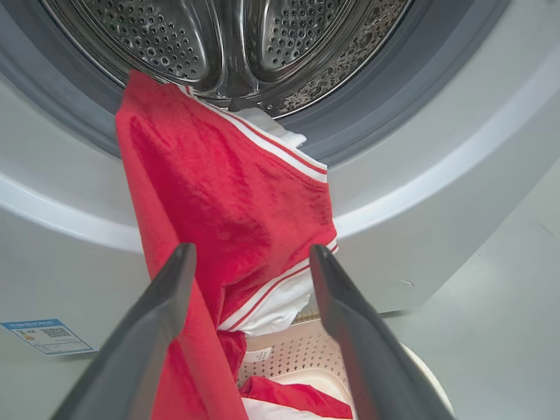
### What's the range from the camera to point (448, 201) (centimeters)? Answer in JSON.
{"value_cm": 27.9}

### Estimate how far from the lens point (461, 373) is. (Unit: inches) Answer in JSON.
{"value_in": 17.0}

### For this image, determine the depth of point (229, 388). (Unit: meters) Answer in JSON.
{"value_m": 0.211}

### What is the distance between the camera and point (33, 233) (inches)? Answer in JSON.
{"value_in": 7.9}

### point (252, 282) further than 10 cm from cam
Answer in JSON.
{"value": true}

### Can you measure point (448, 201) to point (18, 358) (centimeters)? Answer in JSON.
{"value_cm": 58.8}

